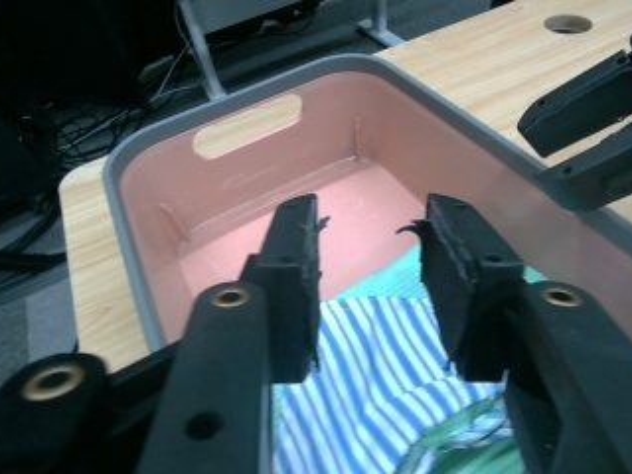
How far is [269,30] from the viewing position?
213.4 cm

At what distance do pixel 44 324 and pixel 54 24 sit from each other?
97.3 cm

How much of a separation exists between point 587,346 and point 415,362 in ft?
0.532

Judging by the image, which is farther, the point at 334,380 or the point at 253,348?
the point at 334,380

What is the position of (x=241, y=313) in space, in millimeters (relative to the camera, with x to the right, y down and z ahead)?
(-12, 12, 70)

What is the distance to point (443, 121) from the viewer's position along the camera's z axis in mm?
252

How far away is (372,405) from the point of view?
204 mm

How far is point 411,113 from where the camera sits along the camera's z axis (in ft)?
0.913

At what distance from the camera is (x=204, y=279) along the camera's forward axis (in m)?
0.300

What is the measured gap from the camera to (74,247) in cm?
34.3

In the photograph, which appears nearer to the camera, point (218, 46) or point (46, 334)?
point (46, 334)

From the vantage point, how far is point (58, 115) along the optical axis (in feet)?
6.162

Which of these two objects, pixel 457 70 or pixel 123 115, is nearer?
pixel 457 70

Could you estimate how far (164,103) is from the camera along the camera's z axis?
1.792 m

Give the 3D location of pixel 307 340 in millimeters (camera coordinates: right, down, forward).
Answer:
(-2, 20, 84)

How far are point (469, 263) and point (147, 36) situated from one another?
215.2cm

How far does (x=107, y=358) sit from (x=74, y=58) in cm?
159.8
